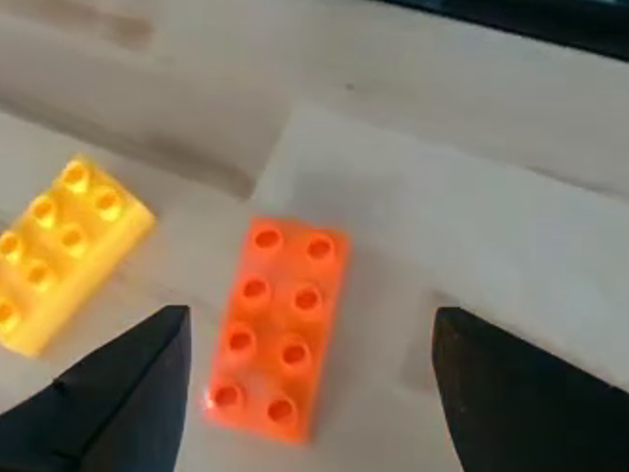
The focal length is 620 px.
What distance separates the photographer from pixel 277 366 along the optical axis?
17.6cm

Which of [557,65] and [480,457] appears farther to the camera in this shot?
[557,65]

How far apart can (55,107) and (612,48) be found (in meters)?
0.208

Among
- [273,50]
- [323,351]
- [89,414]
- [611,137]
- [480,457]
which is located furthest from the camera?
[273,50]

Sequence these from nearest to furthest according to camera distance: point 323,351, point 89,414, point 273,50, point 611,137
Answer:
1. point 89,414
2. point 323,351
3. point 611,137
4. point 273,50

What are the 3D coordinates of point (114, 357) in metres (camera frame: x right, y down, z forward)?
(-0.027, 0.016, 0.081)

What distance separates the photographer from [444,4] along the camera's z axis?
0.756 ft

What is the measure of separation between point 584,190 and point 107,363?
0.567ft

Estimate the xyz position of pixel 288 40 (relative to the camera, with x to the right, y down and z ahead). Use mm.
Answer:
(-10, -75, 236)

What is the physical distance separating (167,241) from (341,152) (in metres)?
0.069

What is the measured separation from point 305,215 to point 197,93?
0.067 meters

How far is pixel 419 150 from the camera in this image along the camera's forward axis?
216mm

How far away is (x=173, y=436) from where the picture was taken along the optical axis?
0.092 m

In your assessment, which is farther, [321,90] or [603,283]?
[321,90]

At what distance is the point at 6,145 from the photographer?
236 mm

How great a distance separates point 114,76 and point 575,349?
193 mm

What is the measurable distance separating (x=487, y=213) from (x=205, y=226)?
0.314 feet

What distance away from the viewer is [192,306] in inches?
8.12

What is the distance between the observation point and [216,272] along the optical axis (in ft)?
0.686

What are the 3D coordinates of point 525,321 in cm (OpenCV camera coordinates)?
(6.4, 2.6, 19.4)

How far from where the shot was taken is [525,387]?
0.079m

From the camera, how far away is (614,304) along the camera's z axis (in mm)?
193

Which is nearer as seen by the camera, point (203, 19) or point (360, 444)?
point (360, 444)
